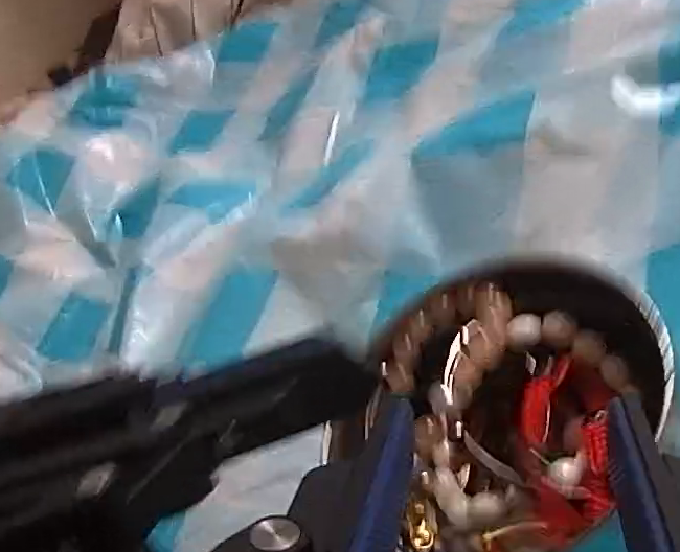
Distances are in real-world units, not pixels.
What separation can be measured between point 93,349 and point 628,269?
0.36 meters

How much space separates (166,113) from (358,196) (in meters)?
0.36

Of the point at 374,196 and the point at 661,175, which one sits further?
the point at 374,196

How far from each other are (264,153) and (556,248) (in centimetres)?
30.1

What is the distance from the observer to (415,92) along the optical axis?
38.4 centimetres

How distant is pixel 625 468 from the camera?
3.70 inches

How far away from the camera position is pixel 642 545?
79mm

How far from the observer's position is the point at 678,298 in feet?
0.58

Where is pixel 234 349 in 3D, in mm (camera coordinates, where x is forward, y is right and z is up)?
(284, -48, -32)

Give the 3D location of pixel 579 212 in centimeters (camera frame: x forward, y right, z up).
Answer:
(22.5, 8.8, 2.4)

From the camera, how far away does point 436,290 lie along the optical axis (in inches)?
7.62

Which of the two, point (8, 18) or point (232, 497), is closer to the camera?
point (232, 497)

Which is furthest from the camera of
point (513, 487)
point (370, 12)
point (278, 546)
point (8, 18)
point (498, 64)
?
point (8, 18)

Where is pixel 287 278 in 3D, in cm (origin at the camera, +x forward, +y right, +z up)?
(29.6, -2.4, -0.1)

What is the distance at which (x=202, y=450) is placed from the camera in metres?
0.13

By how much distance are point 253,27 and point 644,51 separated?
46.7cm

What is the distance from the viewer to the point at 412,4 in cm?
47.0

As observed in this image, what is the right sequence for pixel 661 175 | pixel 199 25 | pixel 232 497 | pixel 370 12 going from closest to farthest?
pixel 661 175 < pixel 232 497 < pixel 370 12 < pixel 199 25

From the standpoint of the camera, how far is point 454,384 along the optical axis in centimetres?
18.1

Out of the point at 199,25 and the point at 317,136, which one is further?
the point at 199,25

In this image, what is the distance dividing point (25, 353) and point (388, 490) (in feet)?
1.38

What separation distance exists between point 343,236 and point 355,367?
0.456ft

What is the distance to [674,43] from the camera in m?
0.23
